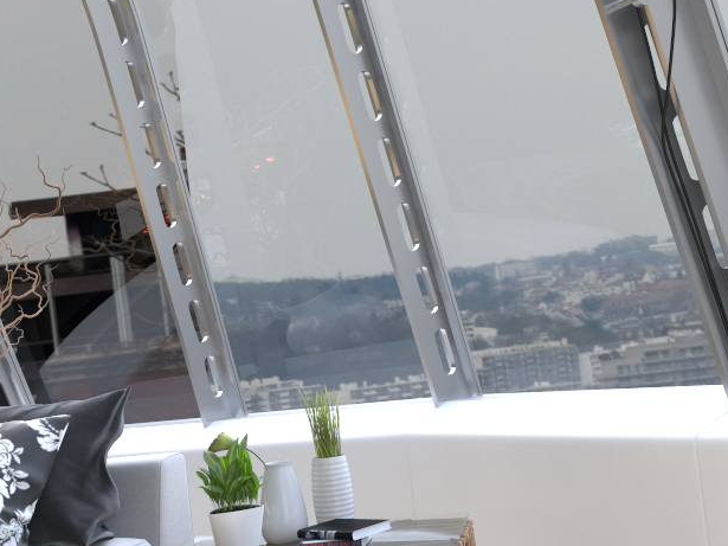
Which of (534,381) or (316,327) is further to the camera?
(316,327)

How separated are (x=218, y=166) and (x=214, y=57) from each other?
0.52 meters

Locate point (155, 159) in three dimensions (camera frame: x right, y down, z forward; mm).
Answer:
(-1026, -559, 5179)

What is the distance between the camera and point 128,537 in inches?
153

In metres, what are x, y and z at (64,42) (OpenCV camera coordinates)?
(-1.48, -1.14, 5.22)

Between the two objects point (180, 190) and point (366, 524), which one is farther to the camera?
point (180, 190)

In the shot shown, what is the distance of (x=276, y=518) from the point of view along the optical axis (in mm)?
3297

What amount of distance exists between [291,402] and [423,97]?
1737 mm

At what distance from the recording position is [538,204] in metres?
4.13

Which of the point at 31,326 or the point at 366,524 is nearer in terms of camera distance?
the point at 366,524

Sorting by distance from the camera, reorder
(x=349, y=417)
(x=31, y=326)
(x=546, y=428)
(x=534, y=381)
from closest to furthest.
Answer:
1. (x=546, y=428)
2. (x=534, y=381)
3. (x=349, y=417)
4. (x=31, y=326)

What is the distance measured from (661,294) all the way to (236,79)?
7.35 feet

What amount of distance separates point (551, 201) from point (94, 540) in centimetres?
209

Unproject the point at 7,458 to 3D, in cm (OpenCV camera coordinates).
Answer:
(-121, 63, 357)

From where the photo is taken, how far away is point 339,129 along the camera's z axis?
4791 millimetres

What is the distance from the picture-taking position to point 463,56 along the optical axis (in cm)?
418

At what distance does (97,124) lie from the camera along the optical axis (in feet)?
17.3

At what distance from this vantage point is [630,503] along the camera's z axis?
11.1 feet

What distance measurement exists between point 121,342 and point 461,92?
2.42 meters

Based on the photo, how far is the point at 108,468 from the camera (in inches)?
157

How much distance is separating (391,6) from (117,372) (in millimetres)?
2525

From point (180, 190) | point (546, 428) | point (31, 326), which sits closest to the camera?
point (546, 428)

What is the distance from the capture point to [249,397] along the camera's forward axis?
5.39 metres
